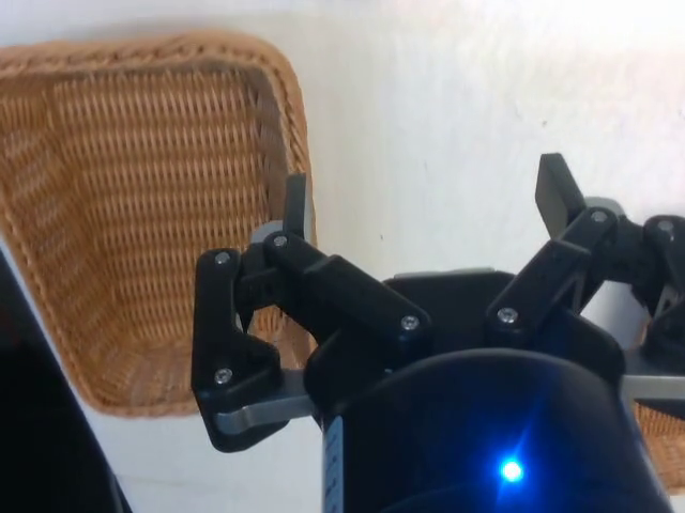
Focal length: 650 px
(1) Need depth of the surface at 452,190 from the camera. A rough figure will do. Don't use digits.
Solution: four hundred eighty-nine millimetres
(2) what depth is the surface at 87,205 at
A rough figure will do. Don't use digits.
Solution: four hundred seventy-five millimetres
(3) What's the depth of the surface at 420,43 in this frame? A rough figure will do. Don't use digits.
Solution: four hundred twenty-one millimetres
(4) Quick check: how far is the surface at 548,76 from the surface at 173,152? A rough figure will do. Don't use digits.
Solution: two hundred fifty-nine millimetres
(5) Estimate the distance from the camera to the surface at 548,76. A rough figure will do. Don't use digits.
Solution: four hundred thirty-nine millimetres
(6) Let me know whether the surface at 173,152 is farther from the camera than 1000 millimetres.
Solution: no
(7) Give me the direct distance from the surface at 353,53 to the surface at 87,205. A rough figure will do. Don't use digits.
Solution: two hundred twenty millimetres
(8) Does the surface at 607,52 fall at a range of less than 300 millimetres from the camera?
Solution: no
